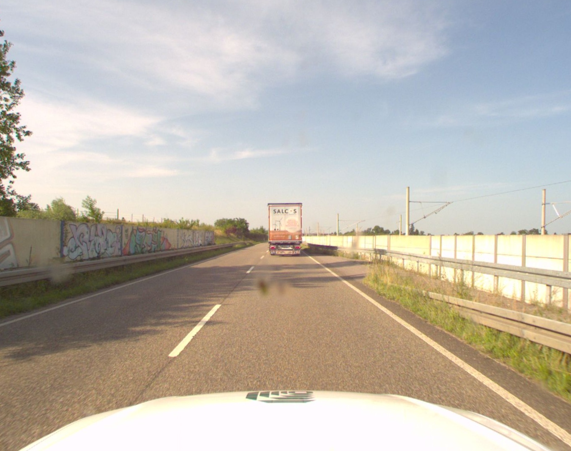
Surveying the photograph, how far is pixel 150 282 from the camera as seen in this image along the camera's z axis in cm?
1348

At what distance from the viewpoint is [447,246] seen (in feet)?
93.3

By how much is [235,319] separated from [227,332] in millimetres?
1028

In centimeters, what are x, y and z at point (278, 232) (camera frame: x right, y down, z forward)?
(-55, 51, 3027)

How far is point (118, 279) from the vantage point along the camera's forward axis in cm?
1336

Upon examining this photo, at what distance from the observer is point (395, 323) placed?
6.90 metres

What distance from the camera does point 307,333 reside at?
6.30 metres

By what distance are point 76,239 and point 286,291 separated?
10.4m

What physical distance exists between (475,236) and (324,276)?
1359 cm

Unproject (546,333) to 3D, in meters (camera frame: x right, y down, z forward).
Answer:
(2.95, 1.21, 4.69)

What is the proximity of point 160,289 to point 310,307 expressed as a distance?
512 cm

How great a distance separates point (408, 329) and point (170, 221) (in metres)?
43.2

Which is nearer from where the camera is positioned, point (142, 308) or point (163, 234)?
point (142, 308)

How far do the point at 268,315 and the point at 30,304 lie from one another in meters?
5.27

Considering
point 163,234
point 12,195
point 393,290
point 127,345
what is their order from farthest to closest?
point 163,234 → point 12,195 → point 393,290 → point 127,345

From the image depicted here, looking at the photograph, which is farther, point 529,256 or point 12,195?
point 529,256

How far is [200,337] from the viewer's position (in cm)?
609

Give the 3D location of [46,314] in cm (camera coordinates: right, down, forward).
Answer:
(-478, 176, 802)

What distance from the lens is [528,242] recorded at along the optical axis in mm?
19344

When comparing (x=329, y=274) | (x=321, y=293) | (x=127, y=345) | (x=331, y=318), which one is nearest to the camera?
(x=127, y=345)

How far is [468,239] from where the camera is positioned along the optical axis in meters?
25.4

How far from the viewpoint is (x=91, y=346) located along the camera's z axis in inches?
222

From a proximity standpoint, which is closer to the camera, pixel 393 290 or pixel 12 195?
pixel 393 290
